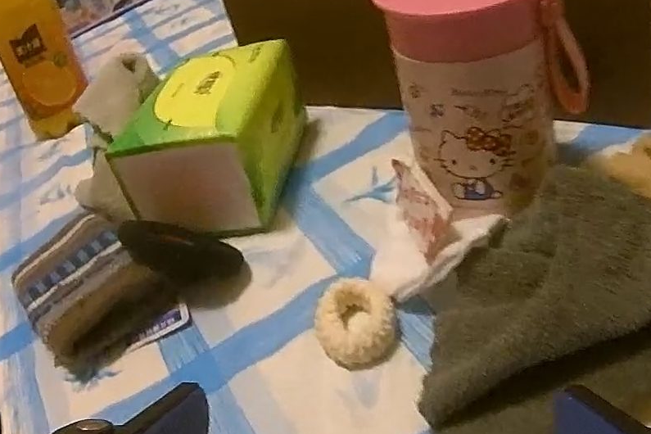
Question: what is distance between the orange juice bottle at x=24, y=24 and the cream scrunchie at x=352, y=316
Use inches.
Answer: 20.0 inches

